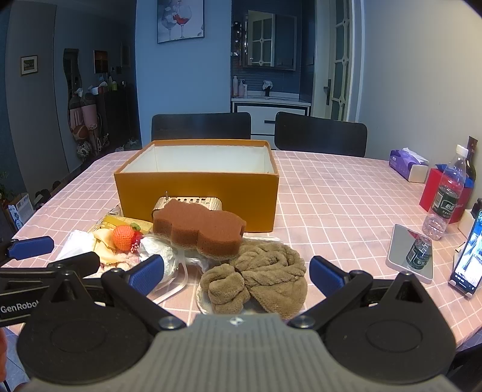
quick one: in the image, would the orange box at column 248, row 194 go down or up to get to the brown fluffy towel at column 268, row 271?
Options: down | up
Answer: down
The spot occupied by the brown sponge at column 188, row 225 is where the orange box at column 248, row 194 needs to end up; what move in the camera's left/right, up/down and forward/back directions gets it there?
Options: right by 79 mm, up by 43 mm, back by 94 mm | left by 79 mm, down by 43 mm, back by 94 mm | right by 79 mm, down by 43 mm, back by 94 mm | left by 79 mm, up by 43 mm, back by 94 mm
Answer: left by 79 mm, down by 43 mm, back by 94 mm
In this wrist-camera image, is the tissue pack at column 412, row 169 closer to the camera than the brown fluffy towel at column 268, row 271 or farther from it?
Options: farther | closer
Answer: farther
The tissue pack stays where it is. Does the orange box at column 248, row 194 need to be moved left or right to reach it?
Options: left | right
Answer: right
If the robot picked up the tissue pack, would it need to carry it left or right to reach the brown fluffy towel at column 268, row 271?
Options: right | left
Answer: left
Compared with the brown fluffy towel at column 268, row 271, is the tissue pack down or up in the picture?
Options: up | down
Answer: up
